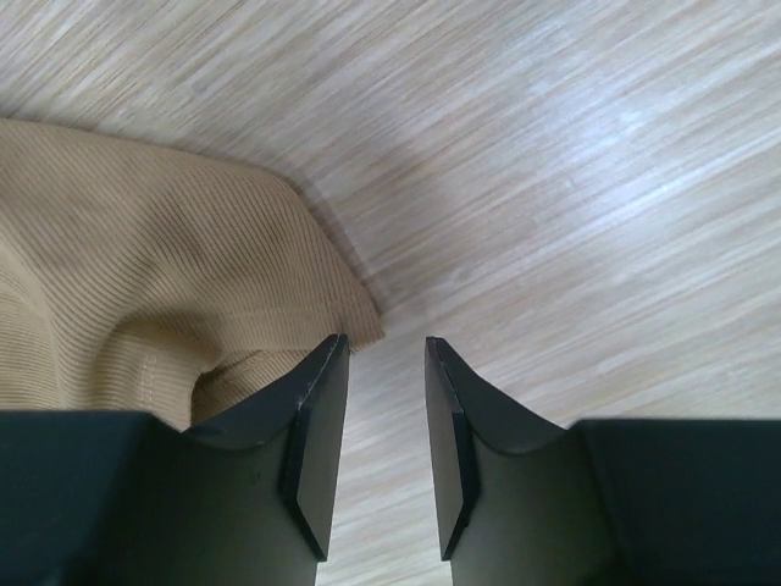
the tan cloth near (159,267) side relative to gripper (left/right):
left
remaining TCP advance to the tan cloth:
1.6 centimetres
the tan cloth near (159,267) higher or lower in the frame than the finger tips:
higher
